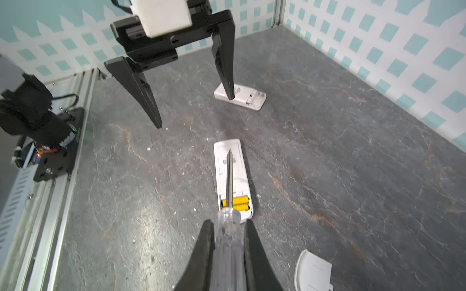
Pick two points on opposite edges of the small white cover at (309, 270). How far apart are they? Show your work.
True span ~ 4.9 cm
Endpoints: (294, 270), (331, 270)
Apparent span = 331 - 294 = 37 px
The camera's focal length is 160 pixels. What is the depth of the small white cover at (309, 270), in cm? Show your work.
Distance from the camera = focal length * true span / apparent span = 160 * 4.9 / 37 = 21.2 cm
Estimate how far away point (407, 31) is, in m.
0.345
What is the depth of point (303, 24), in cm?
59.5
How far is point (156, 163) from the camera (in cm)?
34.2
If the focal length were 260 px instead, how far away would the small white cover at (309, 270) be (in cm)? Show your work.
Distance from the camera = focal length * true span / apparent span = 260 * 4.9 / 37 = 34.4 cm
